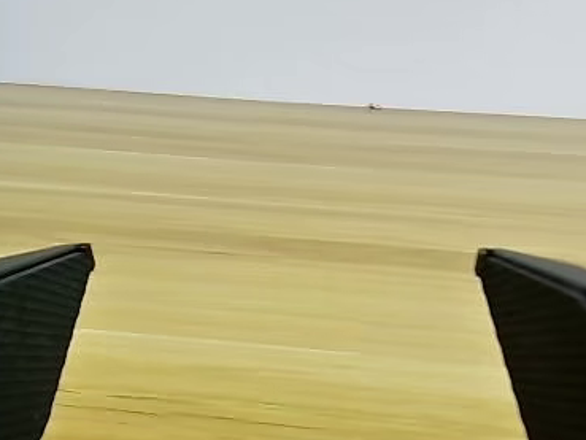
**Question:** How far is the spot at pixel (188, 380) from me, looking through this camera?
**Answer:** I'd say 214 mm.

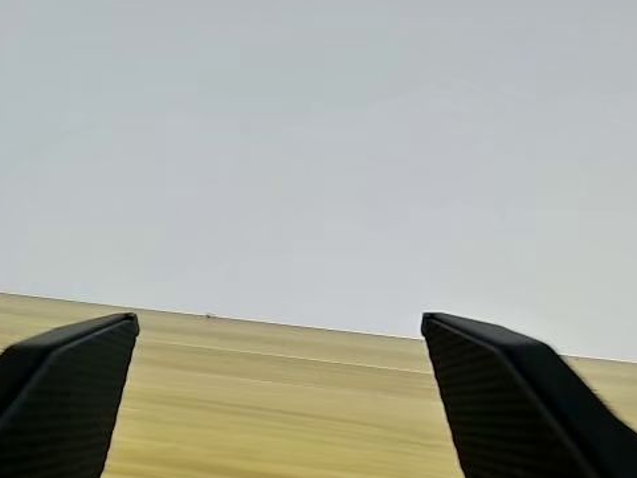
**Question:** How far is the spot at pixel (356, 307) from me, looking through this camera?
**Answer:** I'd say 680 mm.

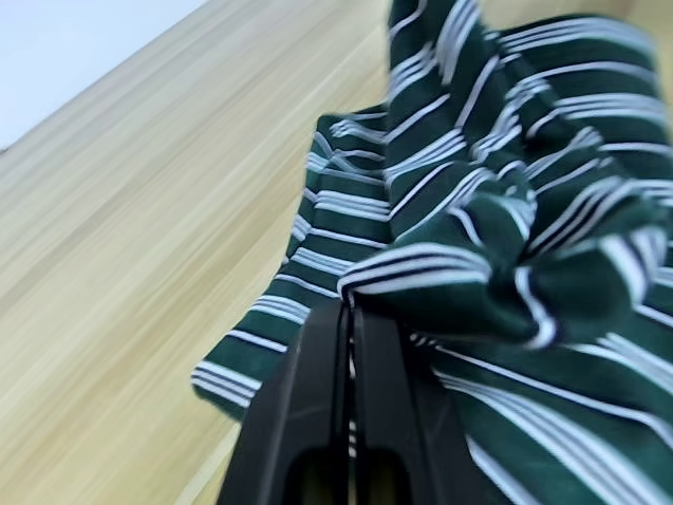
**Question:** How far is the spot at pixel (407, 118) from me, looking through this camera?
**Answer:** I'd say 197 mm.

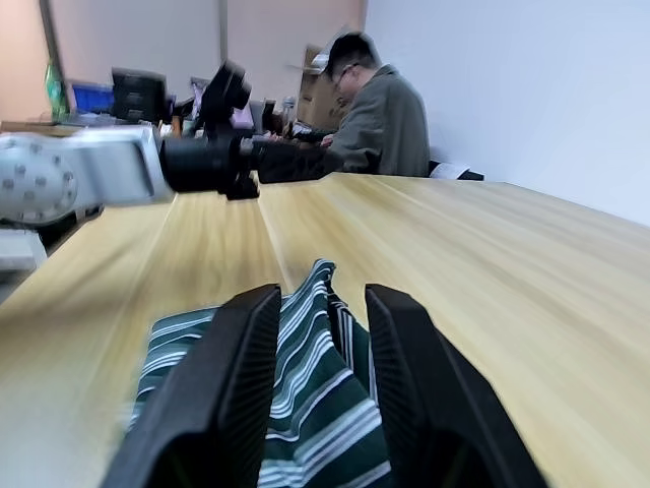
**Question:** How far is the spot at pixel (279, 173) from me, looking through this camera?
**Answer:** I'd say 310 mm.

